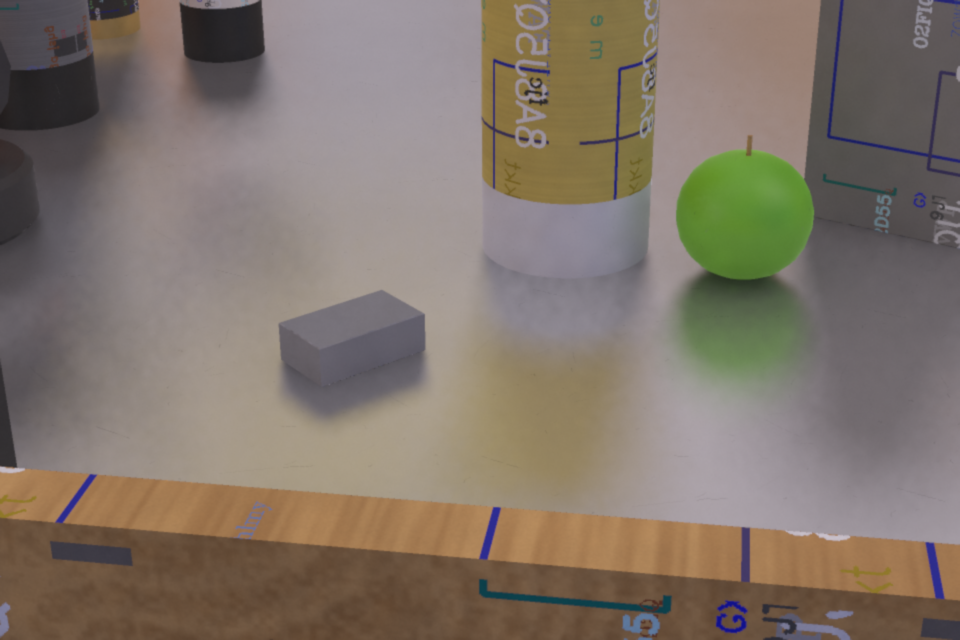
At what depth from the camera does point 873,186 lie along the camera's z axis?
32.40 inches

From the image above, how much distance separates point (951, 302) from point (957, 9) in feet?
0.479

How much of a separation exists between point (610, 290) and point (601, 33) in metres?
0.127

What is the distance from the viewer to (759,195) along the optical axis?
738 mm

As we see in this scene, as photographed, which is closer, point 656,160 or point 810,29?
point 656,160

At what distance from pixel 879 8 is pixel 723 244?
15.5 centimetres

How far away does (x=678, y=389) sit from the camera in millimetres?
672

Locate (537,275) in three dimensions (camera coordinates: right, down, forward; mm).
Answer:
(29, -23, 781)

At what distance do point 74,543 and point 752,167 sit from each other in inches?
19.05

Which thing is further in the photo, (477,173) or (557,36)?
(477,173)

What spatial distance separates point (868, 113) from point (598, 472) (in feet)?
0.999

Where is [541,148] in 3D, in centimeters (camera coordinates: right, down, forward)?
(3.0, -8.4, 75.1)

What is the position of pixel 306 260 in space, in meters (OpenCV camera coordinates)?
(-0.090, -0.031, 0.800)

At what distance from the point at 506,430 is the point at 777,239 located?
18.7 cm

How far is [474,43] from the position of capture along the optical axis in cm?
116.7

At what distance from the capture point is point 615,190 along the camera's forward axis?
76.4 centimetres

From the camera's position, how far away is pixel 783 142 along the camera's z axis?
0.962 m

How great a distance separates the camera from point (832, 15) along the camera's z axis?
2.626 ft

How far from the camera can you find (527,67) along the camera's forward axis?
2.416ft

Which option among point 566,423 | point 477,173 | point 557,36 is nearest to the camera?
point 566,423

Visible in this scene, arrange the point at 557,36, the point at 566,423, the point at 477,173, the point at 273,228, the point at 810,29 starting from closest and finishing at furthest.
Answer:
1. the point at 566,423
2. the point at 557,36
3. the point at 273,228
4. the point at 477,173
5. the point at 810,29

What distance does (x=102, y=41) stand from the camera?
1177 millimetres
